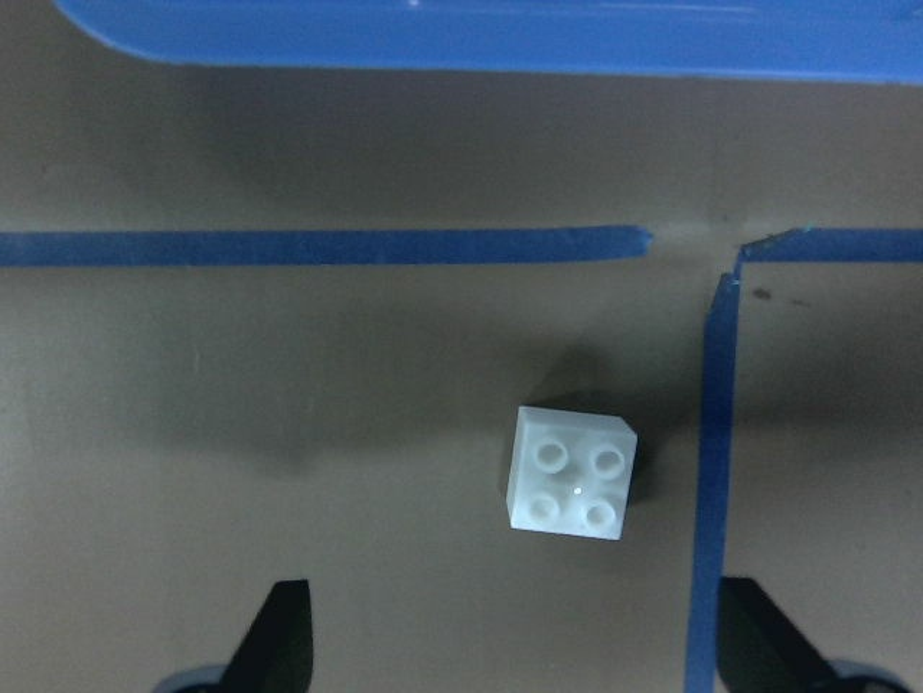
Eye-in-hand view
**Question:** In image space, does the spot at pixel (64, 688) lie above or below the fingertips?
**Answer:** below

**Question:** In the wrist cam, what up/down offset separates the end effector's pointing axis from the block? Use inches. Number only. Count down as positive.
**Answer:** -1.0

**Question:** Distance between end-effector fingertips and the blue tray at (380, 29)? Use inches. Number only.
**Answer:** 5.5

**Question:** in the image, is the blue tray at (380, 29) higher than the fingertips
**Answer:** yes

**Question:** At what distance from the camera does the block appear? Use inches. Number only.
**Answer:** 7.2

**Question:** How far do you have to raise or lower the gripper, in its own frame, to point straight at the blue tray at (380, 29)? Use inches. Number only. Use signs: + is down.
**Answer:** -5.3

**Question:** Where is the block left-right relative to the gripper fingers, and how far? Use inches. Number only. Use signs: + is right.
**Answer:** +0.7

